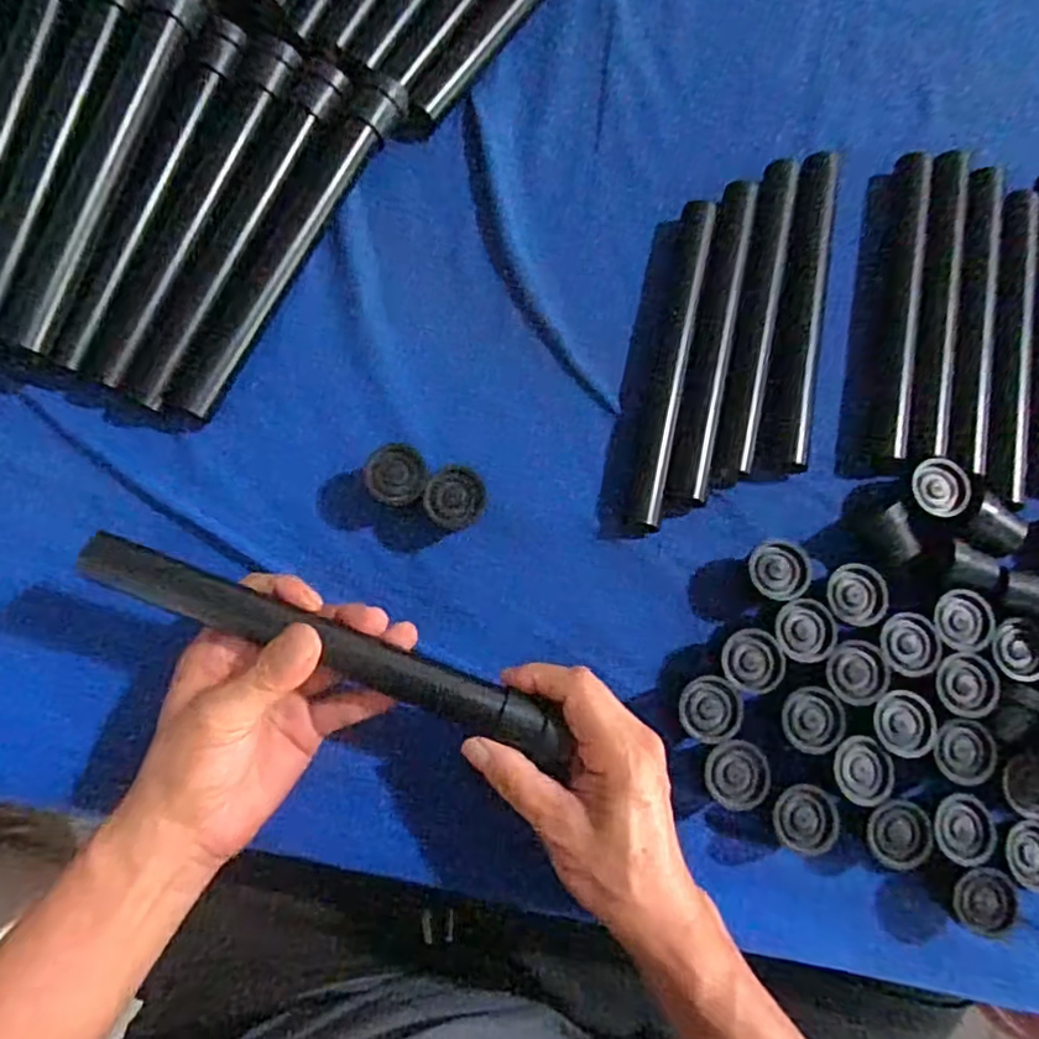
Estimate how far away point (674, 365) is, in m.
0.430
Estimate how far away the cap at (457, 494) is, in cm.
41.7
